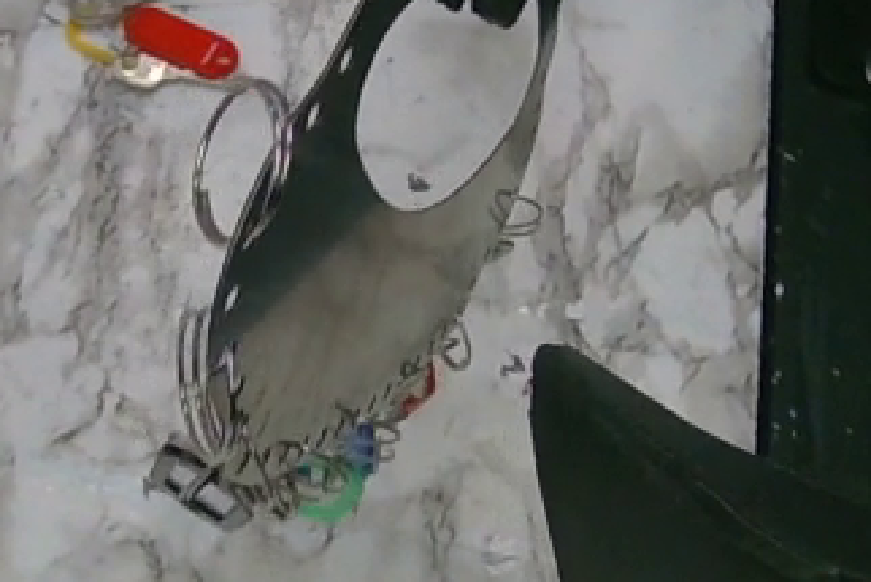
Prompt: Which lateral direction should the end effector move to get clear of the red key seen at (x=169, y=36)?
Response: right

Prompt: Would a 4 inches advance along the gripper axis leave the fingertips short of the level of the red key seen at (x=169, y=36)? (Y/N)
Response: Y

